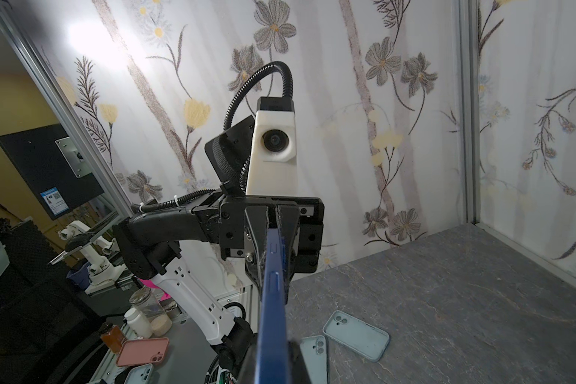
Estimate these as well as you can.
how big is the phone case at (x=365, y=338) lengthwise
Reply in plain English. Estimated 14.8 centimeters.
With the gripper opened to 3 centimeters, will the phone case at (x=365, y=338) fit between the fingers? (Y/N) N.
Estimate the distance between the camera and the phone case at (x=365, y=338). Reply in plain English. Around 61.0 centimeters.
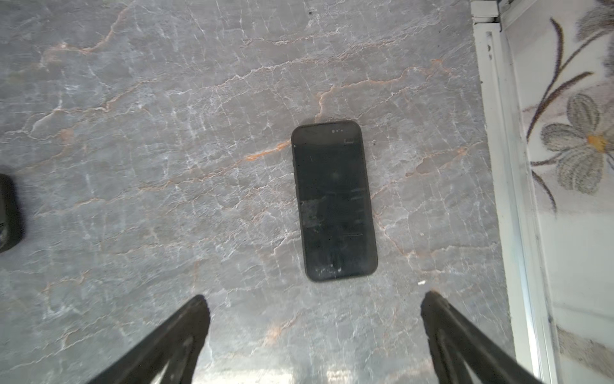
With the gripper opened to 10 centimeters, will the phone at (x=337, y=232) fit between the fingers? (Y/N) Y.
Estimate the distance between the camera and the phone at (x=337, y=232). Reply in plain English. Around 21.9 centimeters.
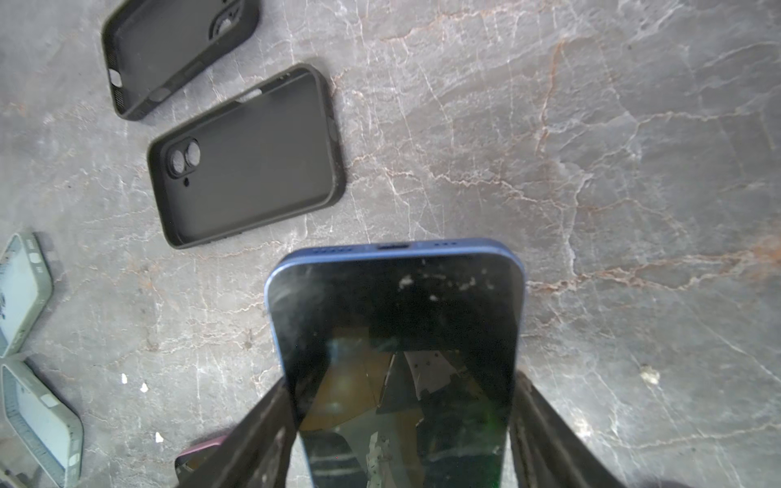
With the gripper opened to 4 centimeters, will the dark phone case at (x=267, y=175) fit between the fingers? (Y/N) N.
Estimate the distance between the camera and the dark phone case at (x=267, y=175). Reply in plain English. Around 17.2 centimeters.
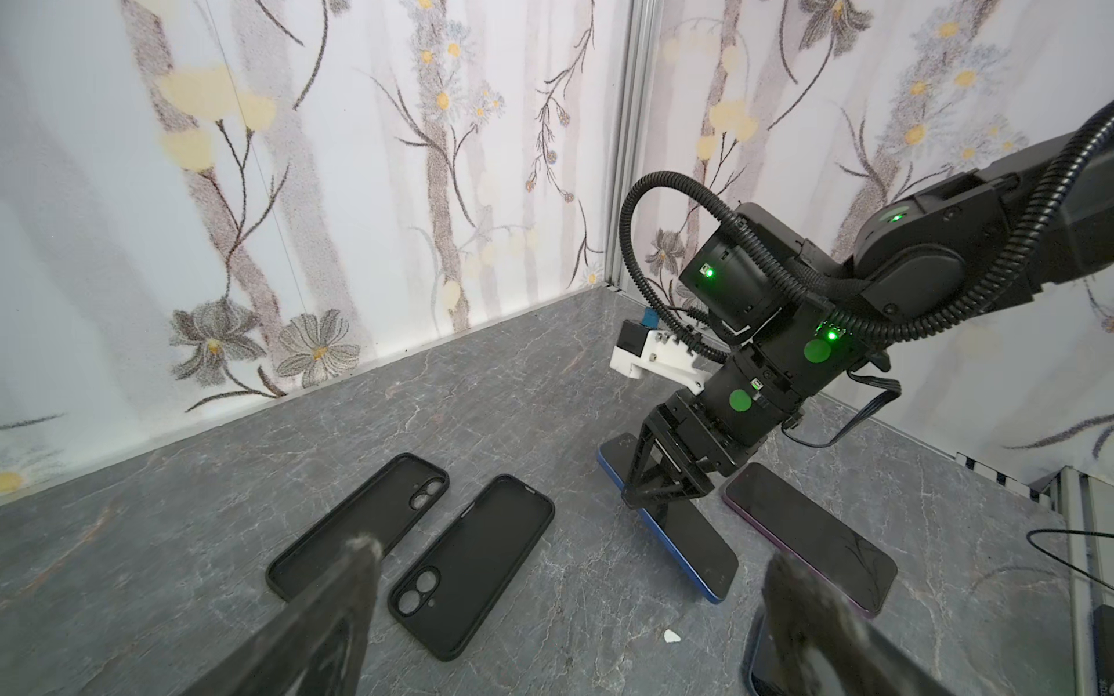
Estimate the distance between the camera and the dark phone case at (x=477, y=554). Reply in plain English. Around 34.9 centimeters.
